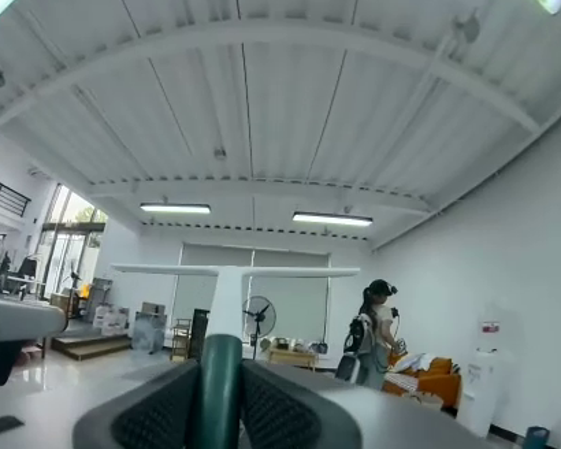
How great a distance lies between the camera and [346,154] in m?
2.32

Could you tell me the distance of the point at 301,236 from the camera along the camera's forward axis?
4590mm

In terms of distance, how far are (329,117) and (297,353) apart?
12.156 feet

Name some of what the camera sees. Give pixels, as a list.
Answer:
- white blade [230, 275]

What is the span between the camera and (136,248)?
4059mm

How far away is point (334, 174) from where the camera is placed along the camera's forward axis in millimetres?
2675

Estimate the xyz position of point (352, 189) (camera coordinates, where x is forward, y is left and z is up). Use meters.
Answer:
(2.879, -0.971, 0.477)

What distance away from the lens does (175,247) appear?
4.20 meters

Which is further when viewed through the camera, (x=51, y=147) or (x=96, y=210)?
(x=96, y=210)

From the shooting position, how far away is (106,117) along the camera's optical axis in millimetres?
1567

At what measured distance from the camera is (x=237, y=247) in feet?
14.39

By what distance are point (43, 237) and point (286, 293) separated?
7.99m

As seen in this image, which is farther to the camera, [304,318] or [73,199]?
[73,199]

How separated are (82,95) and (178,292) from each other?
12.660ft

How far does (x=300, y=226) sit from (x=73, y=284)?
5778 mm

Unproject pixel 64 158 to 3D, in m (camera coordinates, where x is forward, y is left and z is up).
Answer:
(1.906, 2.899, 1.122)

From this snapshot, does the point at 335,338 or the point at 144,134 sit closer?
the point at 144,134

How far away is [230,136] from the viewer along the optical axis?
208.6 cm
